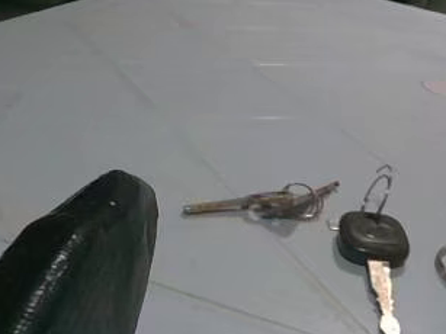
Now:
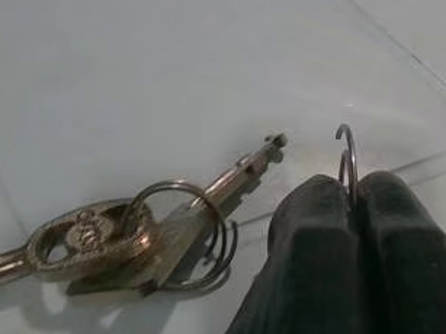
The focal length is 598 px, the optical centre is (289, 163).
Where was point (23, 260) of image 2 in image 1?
[244, 204]
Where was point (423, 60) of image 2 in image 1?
[394, 173]
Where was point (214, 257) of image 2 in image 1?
[311, 213]
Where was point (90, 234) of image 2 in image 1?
[269, 196]
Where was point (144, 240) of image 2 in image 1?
[289, 199]
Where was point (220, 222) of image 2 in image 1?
[313, 204]
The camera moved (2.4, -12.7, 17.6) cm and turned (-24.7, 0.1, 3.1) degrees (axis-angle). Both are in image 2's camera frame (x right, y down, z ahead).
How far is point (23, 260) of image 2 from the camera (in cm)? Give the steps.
In image 1: (244, 204)
Lens distortion: small
With the camera's turn undone = (244, 204) rotated by (24.7, -0.1, -3.1) degrees = (235, -61)
Shift in y = -61 - 260 = -321 px
Pixels from centre = -61 - 163 = -224 px
Depth = (focal length · move down - pixels from centre · move ahead) / shift = (598 · (-12.7) - (-224) · 17.6) / (-321) = (-7594.6 - (-3942.4)) / (-321) = -3652.2 / (-321) = 11.4 cm
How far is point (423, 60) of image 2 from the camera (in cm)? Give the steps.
In image 1: (394, 173)
Lens distortion: small
With the camera's turn undone = (394, 173) rotated by (24.7, -0.1, -3.1) degrees = (396, -106)
Shift in y = -106 - 60 = -166 px
Pixels from centre = -106 - 163 = -269 px
Depth = (focal length · move down - pixels from centre · move ahead) / shift = (598 · (-12.7) - (-269) · 17.6) / (-166) = (-7594.6 - (-4734.4)) / (-166) = -2860.2 / (-166) = 17.2 cm
